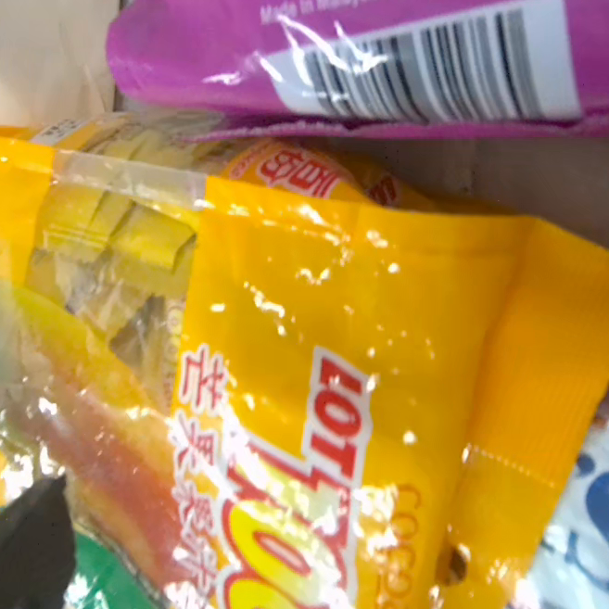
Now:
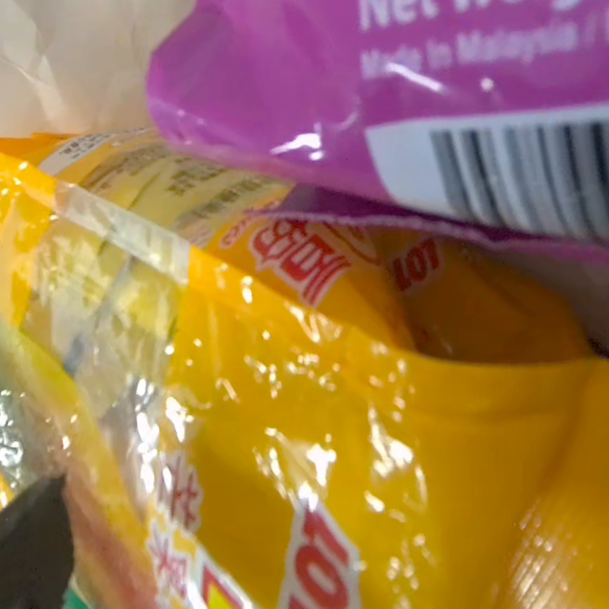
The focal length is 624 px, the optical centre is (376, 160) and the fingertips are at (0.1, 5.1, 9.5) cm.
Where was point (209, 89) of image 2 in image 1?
[154, 45]
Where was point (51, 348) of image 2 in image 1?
[55, 295]
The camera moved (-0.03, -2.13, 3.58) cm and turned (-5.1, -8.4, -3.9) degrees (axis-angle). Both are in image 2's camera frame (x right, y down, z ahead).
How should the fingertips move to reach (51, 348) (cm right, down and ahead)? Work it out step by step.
In image 1: (55, 295)
Lens distortion: small
Corrected for the turn = (55, 295) rotated by (5.1, 8.4, 3.9) degrees = (161, 214)
Shift in y = 214 - 348 = -134 px
Pixels from centre = 214 - 160 = 54 px
Depth = (focal length * move down - pixels from centre * move ahead) / shift = (624 * (-2.13) - 54 * 3.58) / (-134) = (-1329.12 - 193.32) / (-134) = -1522.44 / (-134) = 11.4 cm
Right of the camera: about -6.0 cm
Down from the camera: about 3.2 cm
From the fingertips = (right, down, depth) - fingertips = (-6.0, 3.2, 11.4) - (0.1, 5.1, 9.5) = (-6.1, -1.9, 1.9) cm
If I closed now, would that point be between the fingertips? no
